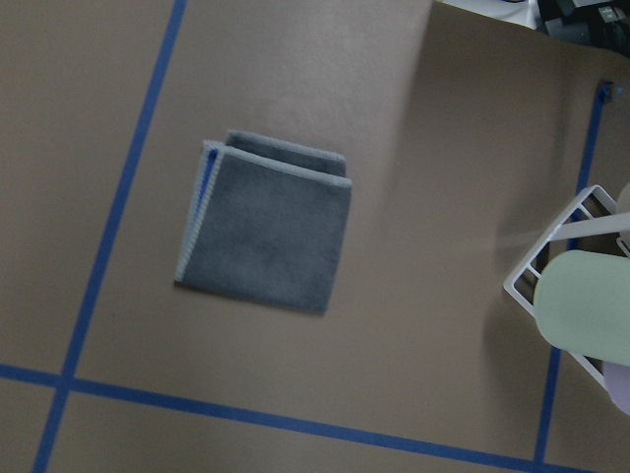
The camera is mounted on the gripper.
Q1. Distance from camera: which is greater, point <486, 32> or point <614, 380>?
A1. Point <486, 32>.

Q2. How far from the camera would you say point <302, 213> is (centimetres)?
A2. 37.5 cm.

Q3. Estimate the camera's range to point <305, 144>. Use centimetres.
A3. 39.2 cm.

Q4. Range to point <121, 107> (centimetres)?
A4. 37.2 cm.

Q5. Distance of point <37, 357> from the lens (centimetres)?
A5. 34.5 cm.

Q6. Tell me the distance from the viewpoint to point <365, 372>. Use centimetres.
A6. 38.1 cm.

